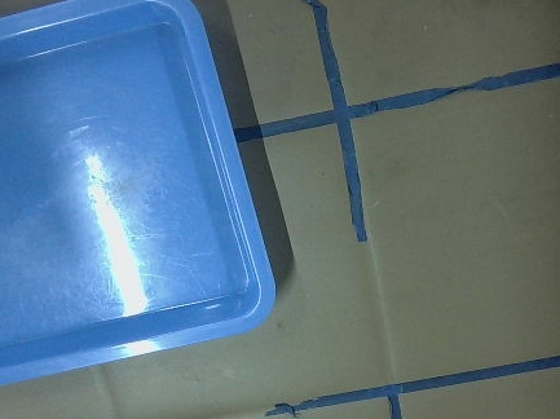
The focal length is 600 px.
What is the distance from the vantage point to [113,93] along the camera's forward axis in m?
0.47

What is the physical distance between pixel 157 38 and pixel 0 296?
0.25 metres

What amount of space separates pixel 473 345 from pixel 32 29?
0.41 m

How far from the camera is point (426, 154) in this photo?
460mm

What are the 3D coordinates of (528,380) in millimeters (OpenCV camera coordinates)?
(214, 148, 498)

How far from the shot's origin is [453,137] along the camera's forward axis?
45.5 centimetres

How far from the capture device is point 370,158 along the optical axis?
0.46m

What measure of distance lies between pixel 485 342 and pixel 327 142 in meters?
0.21

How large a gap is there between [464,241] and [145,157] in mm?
261

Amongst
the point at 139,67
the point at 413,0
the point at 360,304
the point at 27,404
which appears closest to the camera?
the point at 413,0

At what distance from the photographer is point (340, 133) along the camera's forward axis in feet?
1.51

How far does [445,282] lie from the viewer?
19.02 inches

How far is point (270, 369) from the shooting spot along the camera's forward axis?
0.52 meters

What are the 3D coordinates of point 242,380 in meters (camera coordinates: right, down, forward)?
(-0.033, 0.149, 0.520)

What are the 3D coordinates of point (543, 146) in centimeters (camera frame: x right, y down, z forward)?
(20.2, -4.8, 45.0)

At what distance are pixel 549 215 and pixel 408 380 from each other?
182mm

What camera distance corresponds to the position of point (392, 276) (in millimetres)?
486

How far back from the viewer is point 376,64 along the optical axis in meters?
0.45

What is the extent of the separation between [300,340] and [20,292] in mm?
237

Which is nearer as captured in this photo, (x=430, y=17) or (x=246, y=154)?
(x=430, y=17)

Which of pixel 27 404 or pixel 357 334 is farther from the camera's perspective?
pixel 27 404

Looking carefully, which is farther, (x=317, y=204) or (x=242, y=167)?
(x=317, y=204)

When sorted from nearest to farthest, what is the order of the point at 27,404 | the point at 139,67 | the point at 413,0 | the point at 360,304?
the point at 413,0, the point at 139,67, the point at 360,304, the point at 27,404
